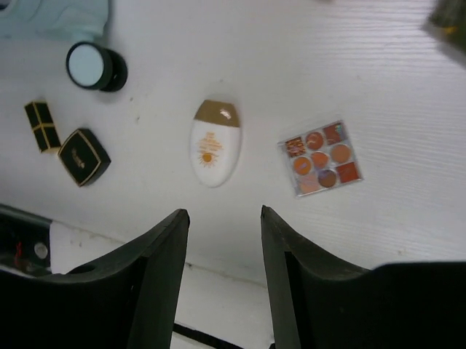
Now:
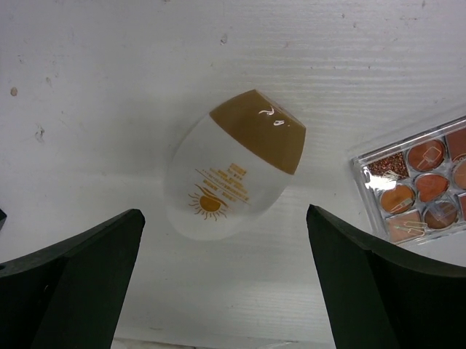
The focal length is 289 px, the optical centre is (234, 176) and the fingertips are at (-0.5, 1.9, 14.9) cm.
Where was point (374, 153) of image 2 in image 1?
[289, 138]
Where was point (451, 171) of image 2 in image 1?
[329, 151]
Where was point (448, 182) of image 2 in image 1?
[328, 157]
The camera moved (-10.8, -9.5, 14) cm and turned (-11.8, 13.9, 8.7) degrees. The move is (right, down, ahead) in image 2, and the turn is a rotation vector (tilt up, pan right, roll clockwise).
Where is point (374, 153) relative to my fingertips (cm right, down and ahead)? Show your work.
Match in image 1: (289, 138)
Lens distortion: small
Without the rotation = (289, 138) rotated by (11.8, -13.9, -8.7) degrees = (208, 73)
Shift in x = 208 − 374 = -166 px
Pixels from centre = 208 − 234 = -26 px
Depth = (focal length × move right − pixels from centre × move ahead) ÷ shift = (289 × (-10.8) − (-26) × 14) ÷ (-166) = (-3121.2 − (-364)) ÷ (-166) = -2757.2 ÷ (-166) = 16.6 cm
Right of the camera = (x − centre x) × depth ÷ focal length = (374 − 234) × 16.6 ÷ 289 = 8.0 cm
Down from the camera = (y − centre y) × depth ÷ focal length = (153 − 176) × 16.6 ÷ 289 = -1.3 cm
Offset = (right, down, depth) − fingertips = (8.0, -1.3, 16.6) − (-0.5, 1.9, 14.9) = (8.5, -3.2, 1.7) cm
Would the fingertips close on that exact spot? no
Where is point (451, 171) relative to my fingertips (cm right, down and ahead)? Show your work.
Match in image 1: (329, 151)
Lens distortion: small
Without the rotation = (329, 151) rotated by (11.8, -13.9, -8.7) degrees = (249, 83)
Shift in x = 249 − 451 = -202 px
Pixels from centre = 249 − 234 = 15 px
Depth = (focal length × move right − pixels from centre × move ahead) ÷ shift = (289 × (-10.8) − 15 × 14) ÷ (-202) = (-3121.2 − 210) ÷ (-202) = -3331.2 ÷ (-202) = 16.5 cm
Right of the camera ≈ 12.6 cm
Down from the camera ≈ -0.3 cm
Offset = (right, down, depth) − fingertips = (12.6, -0.3, 16.5) − (-0.5, 1.9, 14.9) = (13.1, -2.2, 1.6) cm
Would the fingertips close on that exact spot? no
